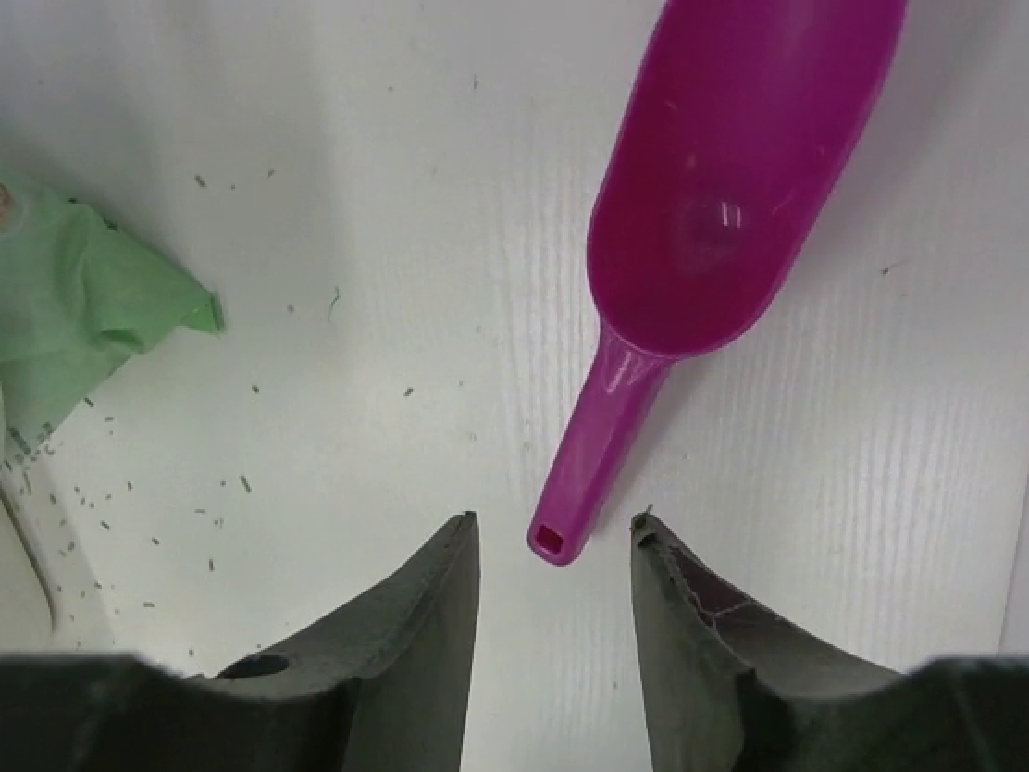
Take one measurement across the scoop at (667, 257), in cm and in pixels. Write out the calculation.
True span: about 5.3 cm
Opposite edges: (590, 228), (770, 297)
Apparent span = sqrt((770 - 590)^2 + (297 - 228)^2) = 193 px
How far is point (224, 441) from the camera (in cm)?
37.4
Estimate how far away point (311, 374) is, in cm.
33.2
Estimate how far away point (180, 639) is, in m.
0.466
